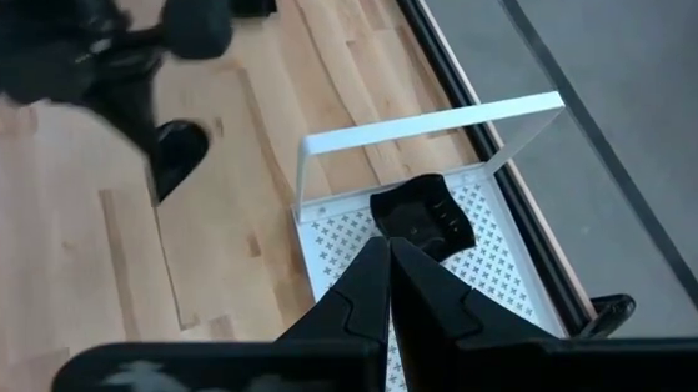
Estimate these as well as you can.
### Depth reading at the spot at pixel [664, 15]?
79.4 inches

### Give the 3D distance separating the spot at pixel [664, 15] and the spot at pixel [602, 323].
93.1 inches

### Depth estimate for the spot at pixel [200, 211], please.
16.1 inches

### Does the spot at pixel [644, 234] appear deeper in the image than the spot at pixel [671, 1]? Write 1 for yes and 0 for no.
0

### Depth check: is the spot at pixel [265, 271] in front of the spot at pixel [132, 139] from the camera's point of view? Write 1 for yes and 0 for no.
0

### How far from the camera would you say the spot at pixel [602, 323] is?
15.7 inches

